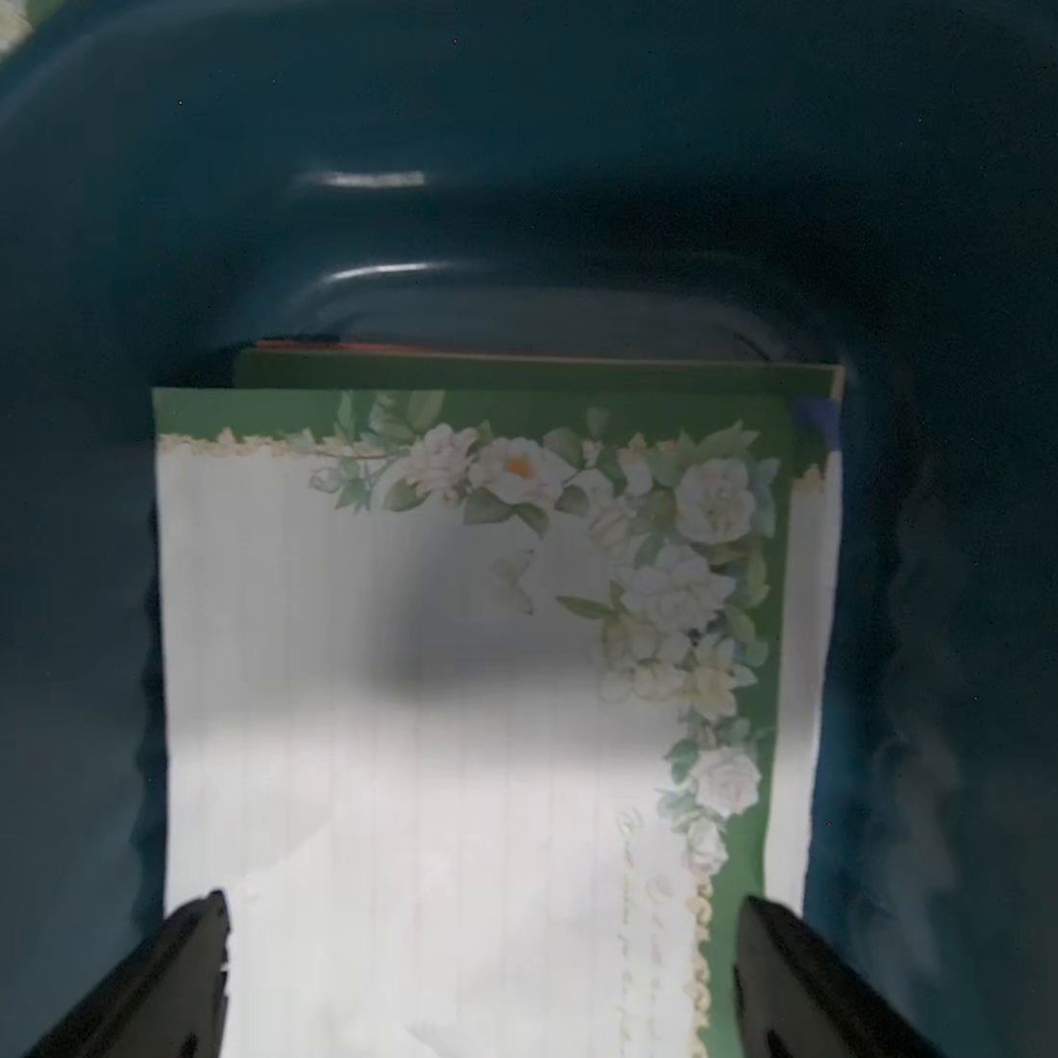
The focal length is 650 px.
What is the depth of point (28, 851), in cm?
10.4
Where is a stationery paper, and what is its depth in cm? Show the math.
Location: (500, 597)
Edges: (169, 756), (815, 756)
Size in pixels = 815 − 169 = 646 px
Real size ≈ 13.3 cm
Depth = focal length × real size ÷ size in pixels = 650 × 13.3 ÷ 646 = 13.4 cm
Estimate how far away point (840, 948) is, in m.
0.138
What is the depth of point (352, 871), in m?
0.140
